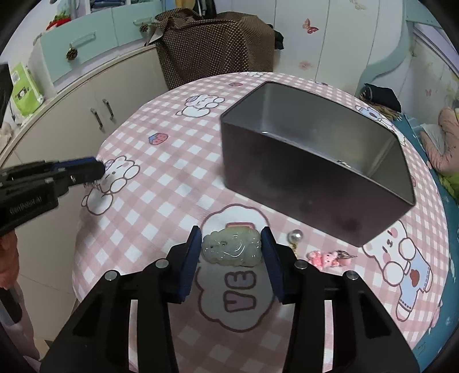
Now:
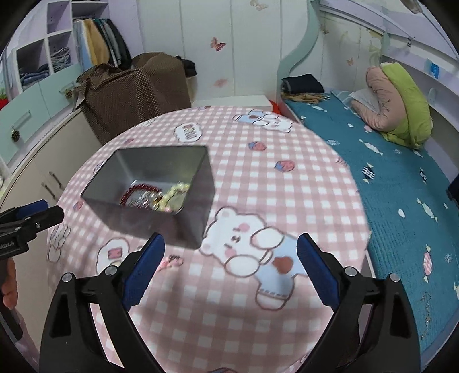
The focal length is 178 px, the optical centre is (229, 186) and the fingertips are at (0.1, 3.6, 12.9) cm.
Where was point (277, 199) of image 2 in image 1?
[411, 212]
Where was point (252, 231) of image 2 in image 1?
[399, 239]
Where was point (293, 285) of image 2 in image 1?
[415, 299]
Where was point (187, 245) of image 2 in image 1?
[352, 240]
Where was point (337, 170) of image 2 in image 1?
[437, 201]
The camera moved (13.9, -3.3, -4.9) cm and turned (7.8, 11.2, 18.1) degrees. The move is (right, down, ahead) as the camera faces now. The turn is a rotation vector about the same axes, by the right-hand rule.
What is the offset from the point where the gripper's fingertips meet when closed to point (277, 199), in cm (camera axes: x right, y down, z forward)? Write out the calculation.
In image 1: (411, 212)
Lens distortion: too large to triangulate
Estimated depth ≈ 21.9 cm
Right of the camera ≈ 6.1 cm
Down from the camera ≈ 1.7 cm
From the fingertips = (right, down, depth) - fingertips = (6.1, 1.7, 21.9) - (0.1, 3.6, 12.9) = (6.0, -1.9, 9.0) cm
Would the fingertips close on that exact spot? no
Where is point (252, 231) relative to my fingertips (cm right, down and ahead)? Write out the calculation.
In image 1: (399, 239)
Lens distortion: too large to triangulate
Estimated depth ≈ 19.1 cm
Right of the camera ≈ 2.6 cm
Down from the camera ≈ 5.0 cm
From the fingertips = (right, down, depth) - fingertips = (2.6, 5.0, 19.1) - (0.1, 3.6, 12.9) = (2.5, 1.4, 6.2) cm
Would the fingertips close on that exact spot? no
